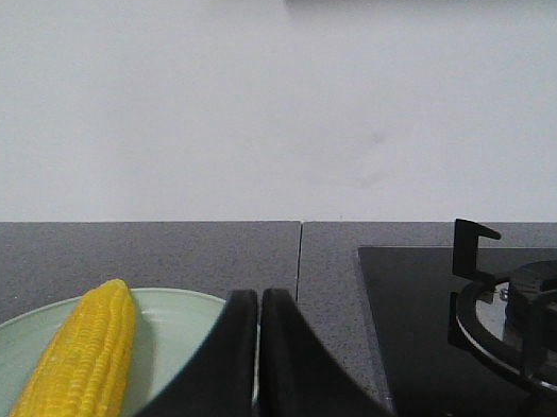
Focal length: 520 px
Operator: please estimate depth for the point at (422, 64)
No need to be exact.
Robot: Around 58 cm.
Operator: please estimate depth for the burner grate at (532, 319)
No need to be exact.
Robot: Around 36 cm.
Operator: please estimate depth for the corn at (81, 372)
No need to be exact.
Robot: Around 29 cm.
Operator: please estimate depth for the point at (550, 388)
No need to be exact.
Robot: Around 34 cm.
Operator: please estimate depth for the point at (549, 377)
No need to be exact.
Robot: Around 35 cm.
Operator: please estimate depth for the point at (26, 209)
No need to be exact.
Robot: Around 68 cm.
